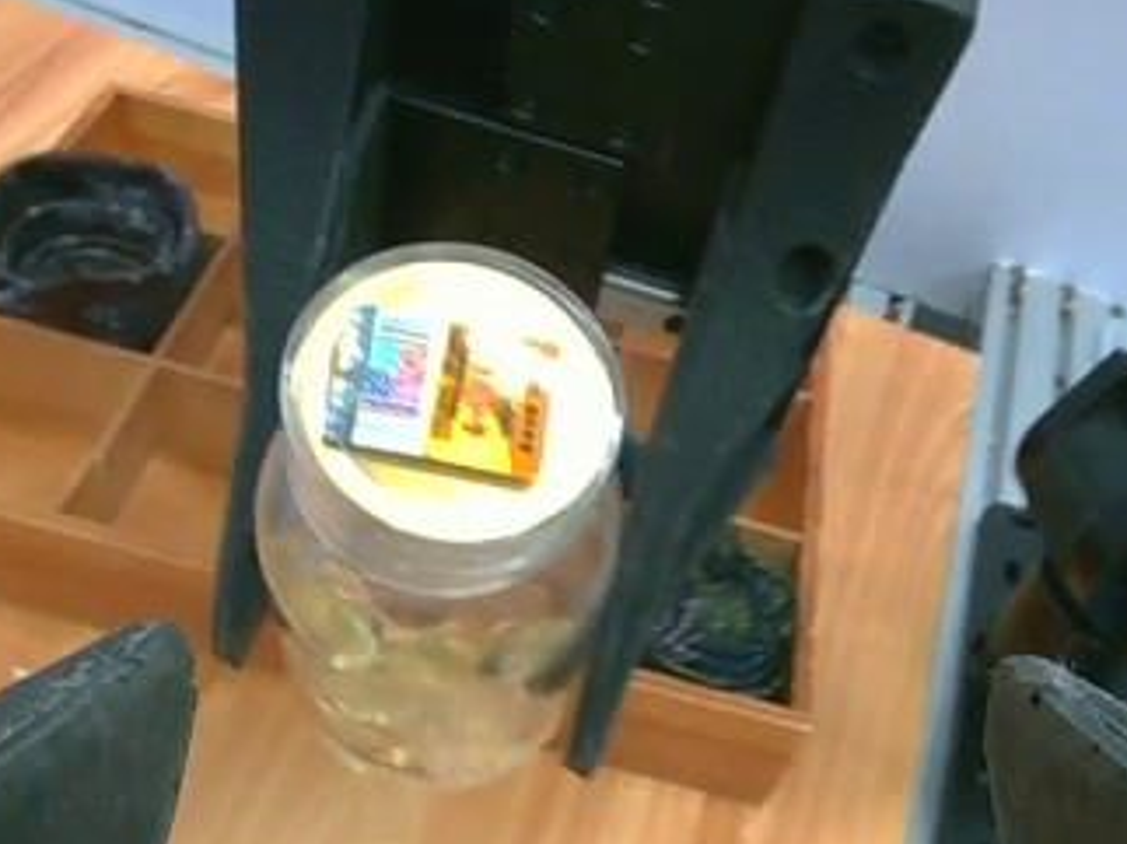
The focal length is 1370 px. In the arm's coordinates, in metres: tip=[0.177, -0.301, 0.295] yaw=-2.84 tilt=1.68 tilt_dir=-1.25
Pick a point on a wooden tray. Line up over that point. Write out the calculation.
Wooden tray: pixel (12, 460)
Where the gripper would land: below the picture
Gap right in the picture ~ -0.173 m
Gap up in the picture ~ 0.283 m
Picture right, in the arm's axes = (cos(yaw), sin(yaw)) = (cos(-2.84), sin(-2.84)) = (-0.955, -0.297)
Picture up, in the arm's axes = (-sin(yaw), cos(yaw)) = (0.297, -0.955)
Move = gap right * picture right + gap up * picture up = -0.173 * (-0.955, -0.297) + 0.283 * (0.297, -0.955) = (0.249, -0.219) m
New position = tip + move = (0.177, -0.301) + (0.249, -0.219) = (0.426, -0.520) m
Distance to move = sqrt(0.249**2 + (-0.219)**2) = 0.332 m
Already lined up (within 0.02 m)? 0.332 >= 0.02, so no
